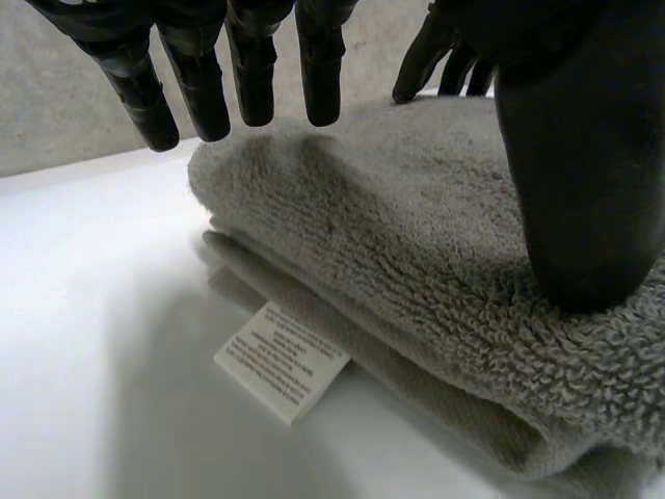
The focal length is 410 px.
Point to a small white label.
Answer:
[283,361]

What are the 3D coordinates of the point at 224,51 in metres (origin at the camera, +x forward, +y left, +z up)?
(0.649, 0.174, 0.323)

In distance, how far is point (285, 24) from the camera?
27.14 inches

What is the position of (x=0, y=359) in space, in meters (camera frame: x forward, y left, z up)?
(0.185, 0.153, -0.049)

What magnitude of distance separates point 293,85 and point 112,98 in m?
0.30

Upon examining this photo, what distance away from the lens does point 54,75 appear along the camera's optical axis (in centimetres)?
55.2

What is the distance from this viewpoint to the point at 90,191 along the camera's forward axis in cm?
41.3

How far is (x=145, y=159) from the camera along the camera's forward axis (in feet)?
1.82

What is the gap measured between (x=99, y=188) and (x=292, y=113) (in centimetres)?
41.2

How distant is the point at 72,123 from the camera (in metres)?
0.58

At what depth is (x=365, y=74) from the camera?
0.80m

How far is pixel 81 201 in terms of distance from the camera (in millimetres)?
389

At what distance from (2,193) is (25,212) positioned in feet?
0.40

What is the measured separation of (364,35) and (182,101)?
1.205 feet

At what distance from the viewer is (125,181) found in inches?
16.74
